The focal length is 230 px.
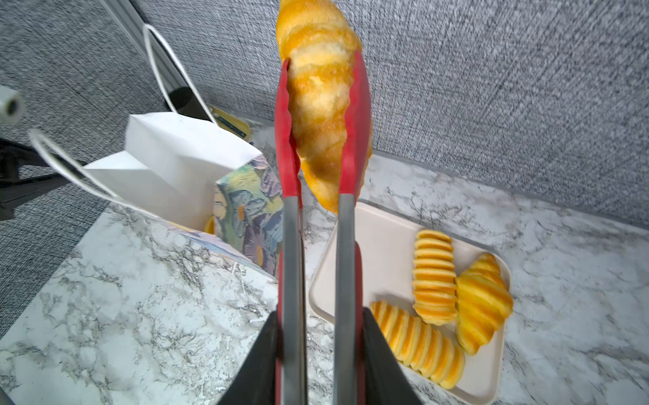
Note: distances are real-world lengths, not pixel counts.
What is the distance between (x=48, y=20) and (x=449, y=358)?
91.4 cm

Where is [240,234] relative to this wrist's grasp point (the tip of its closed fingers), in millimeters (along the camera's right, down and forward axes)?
(-88, -10, 169)

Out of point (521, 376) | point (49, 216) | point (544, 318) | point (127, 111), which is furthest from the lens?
point (127, 111)

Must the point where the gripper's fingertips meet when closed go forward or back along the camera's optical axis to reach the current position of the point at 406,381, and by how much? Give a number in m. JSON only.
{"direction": "back", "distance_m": 0.033}

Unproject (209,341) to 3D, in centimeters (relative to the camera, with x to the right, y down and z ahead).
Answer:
(-19.7, 24.9, 41.7)

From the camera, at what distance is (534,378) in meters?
0.335

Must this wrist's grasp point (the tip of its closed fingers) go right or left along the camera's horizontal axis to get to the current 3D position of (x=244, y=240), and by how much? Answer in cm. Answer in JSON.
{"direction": "left", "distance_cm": 8.6}

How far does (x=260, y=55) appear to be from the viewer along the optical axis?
0.511m

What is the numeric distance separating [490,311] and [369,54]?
42.3cm

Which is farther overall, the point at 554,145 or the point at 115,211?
the point at 115,211

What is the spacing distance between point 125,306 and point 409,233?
0.592 m

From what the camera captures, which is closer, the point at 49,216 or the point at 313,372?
the point at 313,372

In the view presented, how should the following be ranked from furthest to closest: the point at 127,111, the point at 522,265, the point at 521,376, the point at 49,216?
the point at 127,111, the point at 49,216, the point at 522,265, the point at 521,376

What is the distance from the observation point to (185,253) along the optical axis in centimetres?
50.0

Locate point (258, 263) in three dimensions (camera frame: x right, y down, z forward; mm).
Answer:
(-78, 83, 304)

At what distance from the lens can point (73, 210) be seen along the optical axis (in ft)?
1.800

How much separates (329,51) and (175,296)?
1.715 feet

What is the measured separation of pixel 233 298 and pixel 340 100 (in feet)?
1.441

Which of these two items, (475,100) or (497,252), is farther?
(497,252)

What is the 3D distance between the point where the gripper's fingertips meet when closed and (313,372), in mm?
357

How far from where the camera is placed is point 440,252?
385mm

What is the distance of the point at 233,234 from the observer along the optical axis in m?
0.248

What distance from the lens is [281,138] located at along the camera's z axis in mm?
109

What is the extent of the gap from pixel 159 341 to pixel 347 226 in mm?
518

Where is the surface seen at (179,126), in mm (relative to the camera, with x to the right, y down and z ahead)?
(-176, -84, 292)

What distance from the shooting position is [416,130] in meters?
0.471

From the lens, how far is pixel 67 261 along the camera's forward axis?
0.531 meters
